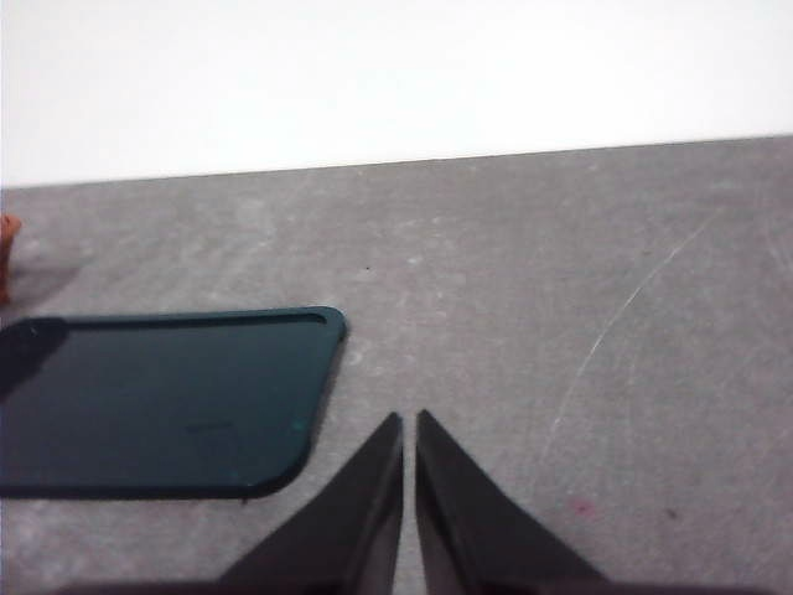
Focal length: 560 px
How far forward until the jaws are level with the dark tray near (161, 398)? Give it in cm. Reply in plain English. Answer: That'd be 19.2 cm.
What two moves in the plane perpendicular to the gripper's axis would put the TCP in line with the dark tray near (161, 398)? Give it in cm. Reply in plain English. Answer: It's 14.9 cm to the left and 10.9 cm down in the gripper's frame.
